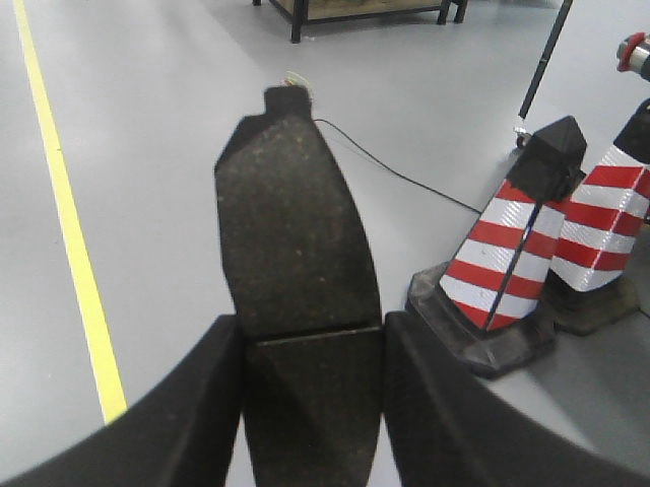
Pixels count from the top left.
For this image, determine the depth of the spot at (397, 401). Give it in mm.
about 108 mm
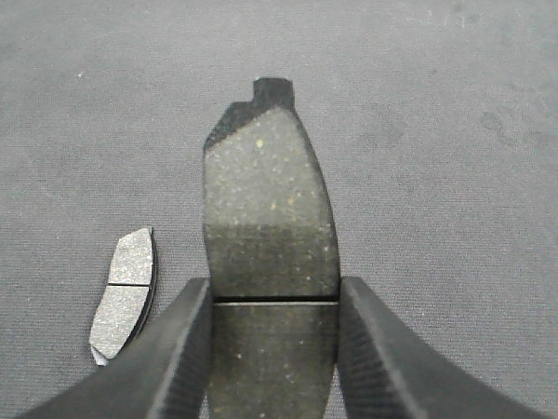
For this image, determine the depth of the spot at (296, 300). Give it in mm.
about 119 mm
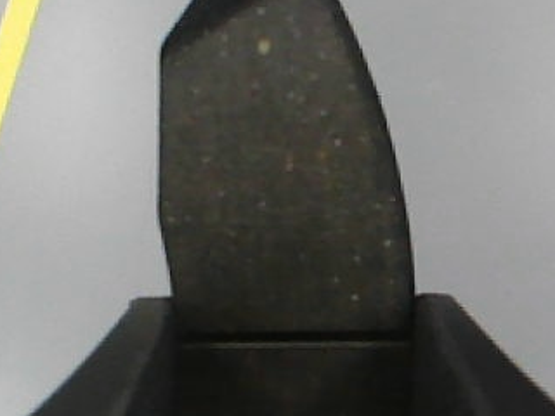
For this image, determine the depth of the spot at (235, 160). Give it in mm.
about 123 mm
